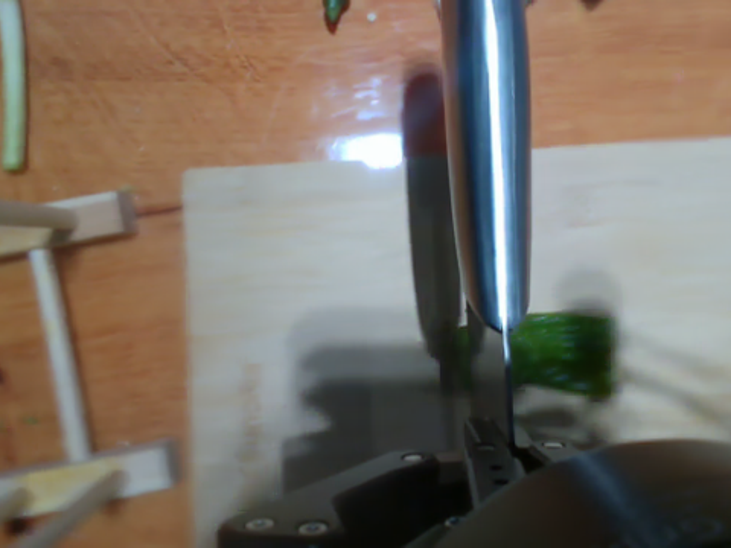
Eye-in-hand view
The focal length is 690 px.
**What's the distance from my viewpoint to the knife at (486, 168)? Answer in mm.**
Its depth is about 167 mm.

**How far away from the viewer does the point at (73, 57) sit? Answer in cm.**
About 32.0 cm from the camera.

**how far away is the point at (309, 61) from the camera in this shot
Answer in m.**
That's 0.320 m.

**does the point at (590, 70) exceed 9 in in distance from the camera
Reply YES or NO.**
YES

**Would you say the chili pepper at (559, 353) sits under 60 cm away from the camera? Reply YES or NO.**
YES

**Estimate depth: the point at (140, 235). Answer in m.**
Depth: 0.322 m.

